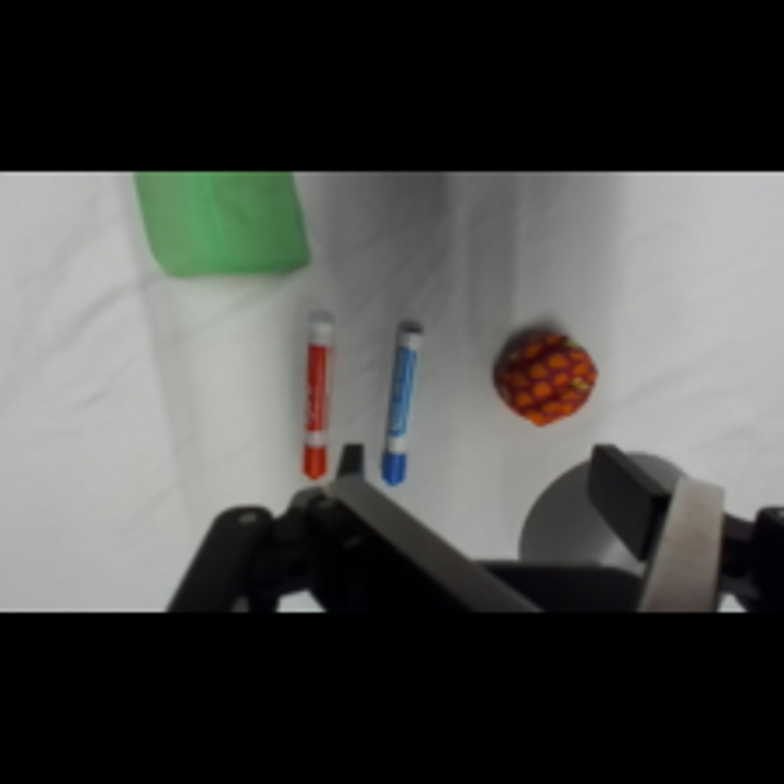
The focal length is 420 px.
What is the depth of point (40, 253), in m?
0.282
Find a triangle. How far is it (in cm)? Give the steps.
Location: (225, 222)
Opposite edges: (145, 224), (302, 224)
Size in the image = 302 − 145 = 157 px
Actual size ≈ 9.9 cm
Depth = focal length × actual size / size in the image = 420 × 9.9 / 157 = 26.5 cm
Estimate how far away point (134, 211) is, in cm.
28.0
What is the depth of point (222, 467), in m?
0.332
